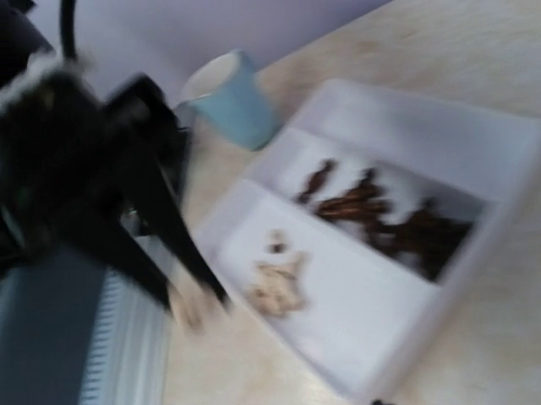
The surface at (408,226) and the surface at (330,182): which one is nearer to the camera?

surface at (408,226)

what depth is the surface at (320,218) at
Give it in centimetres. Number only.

42.0

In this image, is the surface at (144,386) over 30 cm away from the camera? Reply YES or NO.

YES.

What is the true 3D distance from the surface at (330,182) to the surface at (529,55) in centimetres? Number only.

25.4

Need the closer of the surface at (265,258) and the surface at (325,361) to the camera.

surface at (325,361)

